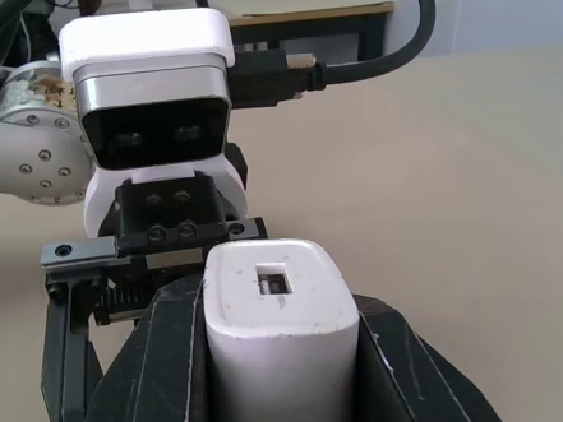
In camera coordinates, the spot at <86, 332> has a depth of 0.145m.
The 3D distance between the spot at <156, 117> and the spot at <314, 402> comes to 0.096m.
From the viewpoint of this photo, the spot at <8, 144> is 0.232m away.
The scene depth at the spot at <314, 402> is 0.071m.
The estimated distance from the spot at <284, 307> to the spot at <8, 144> is 0.211m.
The distance from the camera to the spot at <180, 144> minus the distance to the spot at <284, 307> comes out to 0.088m.
The spot at <273, 93> lies at a distance from the spot at <86, 332> of about 0.101m.
